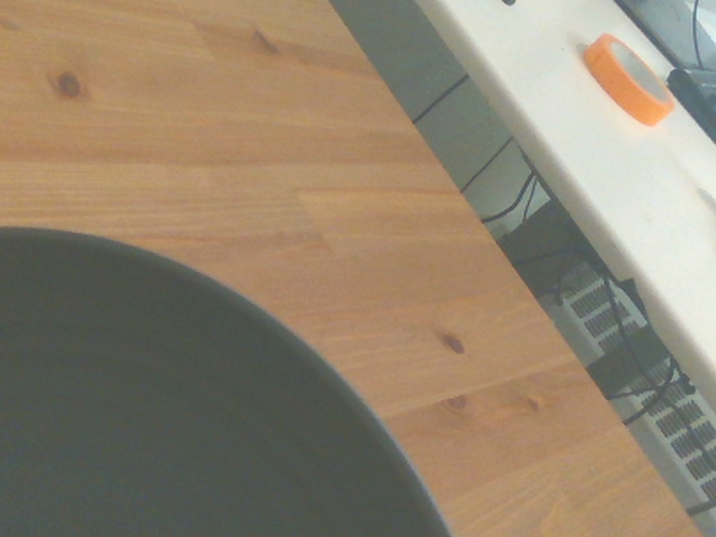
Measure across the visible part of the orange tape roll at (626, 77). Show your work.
Physical size ≈ 10.6 cm
Edge pixels: (592, 44), (665, 117)
Size in the image = √((665 - 592)² + (117 - 44)²) = 103 px
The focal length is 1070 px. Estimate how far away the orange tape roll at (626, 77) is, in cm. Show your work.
Distance = focal length · physical size / size in the image = 1070 · 10.6 / 103 = 110.1 cm
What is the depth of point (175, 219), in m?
0.497
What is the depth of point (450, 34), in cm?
92.8
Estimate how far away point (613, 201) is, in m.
0.890
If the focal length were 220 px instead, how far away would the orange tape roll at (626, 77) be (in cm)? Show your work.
Distance = focal length · physical size / size in the image = 220 · 10.6 / 103 = 22.6 cm
